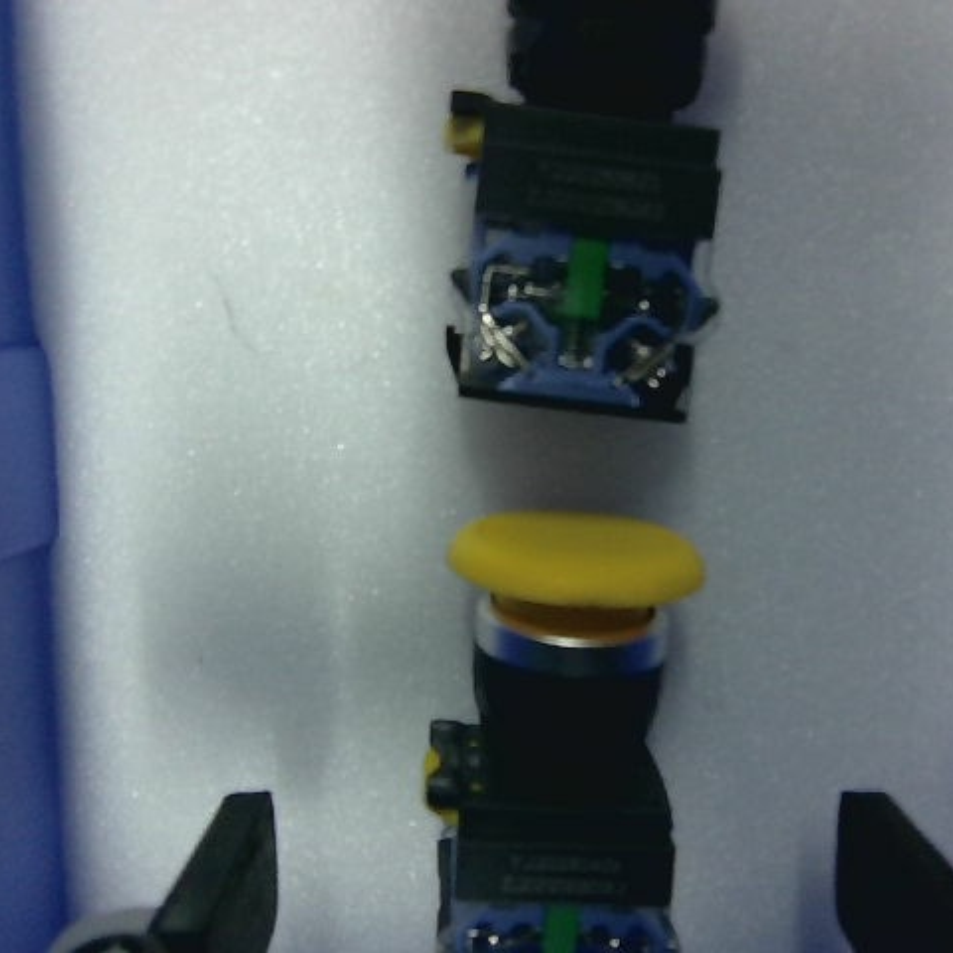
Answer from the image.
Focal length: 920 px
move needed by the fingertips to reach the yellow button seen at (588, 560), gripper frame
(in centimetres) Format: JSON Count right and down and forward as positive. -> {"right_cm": 0.2, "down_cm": -4.7, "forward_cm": -1.6}
